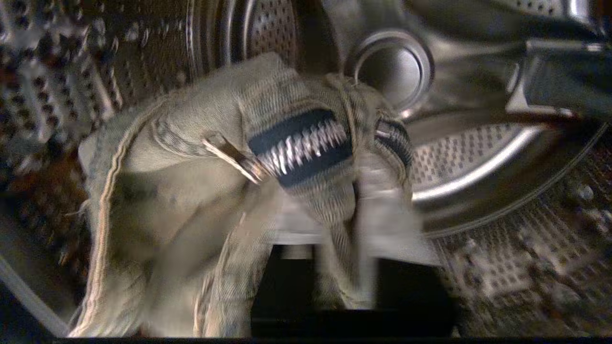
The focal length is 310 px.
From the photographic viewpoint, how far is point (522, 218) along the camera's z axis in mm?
388

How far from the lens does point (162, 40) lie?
36.3 centimetres

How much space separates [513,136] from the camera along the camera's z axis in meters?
0.42

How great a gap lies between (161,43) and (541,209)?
19.73 inches

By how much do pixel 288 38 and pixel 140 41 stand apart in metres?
0.18

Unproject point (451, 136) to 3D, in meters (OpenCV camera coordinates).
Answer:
(0.197, -0.058, 0.440)

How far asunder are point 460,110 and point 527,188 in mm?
134

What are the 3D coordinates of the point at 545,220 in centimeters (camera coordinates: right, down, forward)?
(27.3, 5.1, 36.3)

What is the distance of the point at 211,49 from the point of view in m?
0.41

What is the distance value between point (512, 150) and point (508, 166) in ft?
0.07

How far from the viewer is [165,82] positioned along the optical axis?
0.38 metres

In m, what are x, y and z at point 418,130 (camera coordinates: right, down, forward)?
(0.152, -0.067, 0.445)

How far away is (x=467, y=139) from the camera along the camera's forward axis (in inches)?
17.20

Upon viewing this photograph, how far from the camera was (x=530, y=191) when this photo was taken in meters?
0.40

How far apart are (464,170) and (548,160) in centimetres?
9.8

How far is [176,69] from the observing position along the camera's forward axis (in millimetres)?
390

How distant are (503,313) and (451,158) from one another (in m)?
0.21

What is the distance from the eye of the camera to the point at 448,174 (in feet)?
1.50
